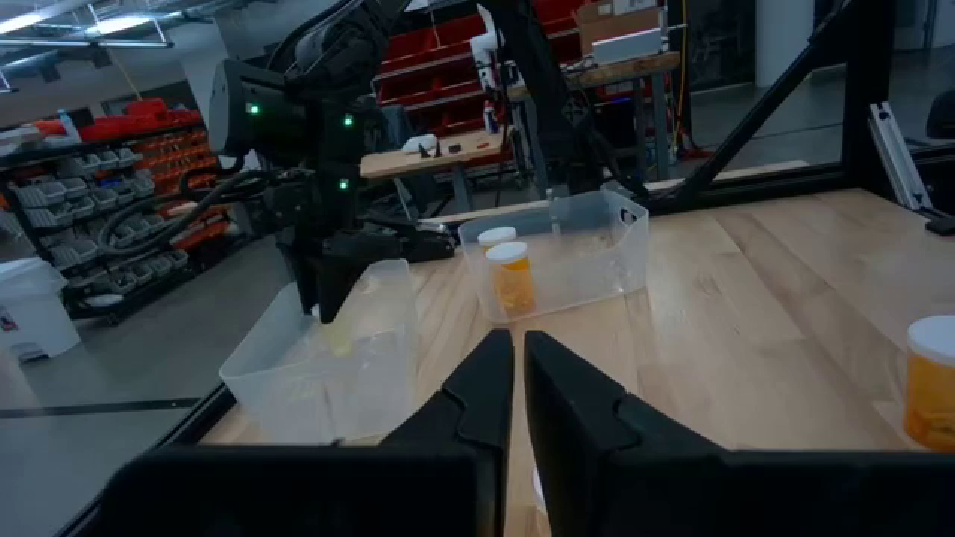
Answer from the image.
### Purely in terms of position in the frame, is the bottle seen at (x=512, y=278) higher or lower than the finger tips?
In the frame, the bottle seen at (x=512, y=278) appears higher than the finger tips.

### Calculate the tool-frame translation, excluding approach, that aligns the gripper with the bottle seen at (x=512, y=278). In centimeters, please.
In the gripper's frame, pointing the fingers straight at the bottle seen at (x=512, y=278) calls for a shift of 2.2 cm right and 12.4 cm down.

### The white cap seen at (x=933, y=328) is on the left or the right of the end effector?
Right, as far as I can tell.

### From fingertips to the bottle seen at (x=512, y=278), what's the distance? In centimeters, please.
The bottle seen at (x=512, y=278) is 40.0 cm away.

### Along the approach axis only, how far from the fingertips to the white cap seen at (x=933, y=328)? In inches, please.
6.2 in ahead.

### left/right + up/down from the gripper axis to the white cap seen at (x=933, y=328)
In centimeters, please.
The gripper should go 25.6 cm right and 7.2 cm down.

